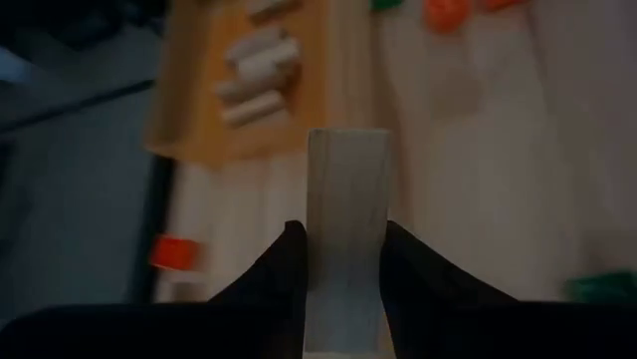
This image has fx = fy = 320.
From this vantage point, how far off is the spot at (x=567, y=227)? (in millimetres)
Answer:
Approx. 219 mm.
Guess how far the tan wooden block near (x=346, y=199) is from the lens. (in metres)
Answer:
Approx. 0.092 m.
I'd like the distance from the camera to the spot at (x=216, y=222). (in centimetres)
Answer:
Approx. 34.3 cm.
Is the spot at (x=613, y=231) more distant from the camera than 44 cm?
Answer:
No.
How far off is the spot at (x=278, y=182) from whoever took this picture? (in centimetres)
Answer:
Approx. 32.7 cm.
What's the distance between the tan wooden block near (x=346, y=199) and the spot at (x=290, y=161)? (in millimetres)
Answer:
Approx. 242 mm.
